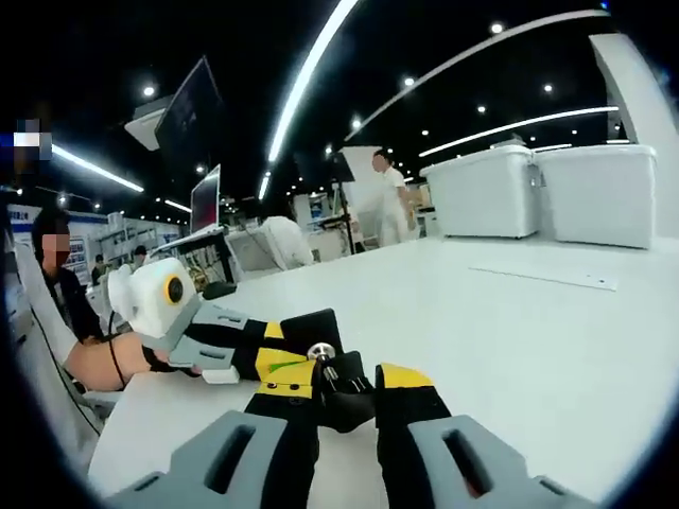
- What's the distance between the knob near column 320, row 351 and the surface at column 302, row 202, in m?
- roughly 5.168 m
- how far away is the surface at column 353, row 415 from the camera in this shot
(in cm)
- 9.5 cm.
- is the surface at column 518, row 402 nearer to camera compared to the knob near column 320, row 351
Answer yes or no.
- Yes.
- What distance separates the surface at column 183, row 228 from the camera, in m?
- Estimated at 4.966 m.
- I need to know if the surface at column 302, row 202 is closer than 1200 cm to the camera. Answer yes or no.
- Yes.
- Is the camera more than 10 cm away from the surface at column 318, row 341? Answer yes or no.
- Yes.
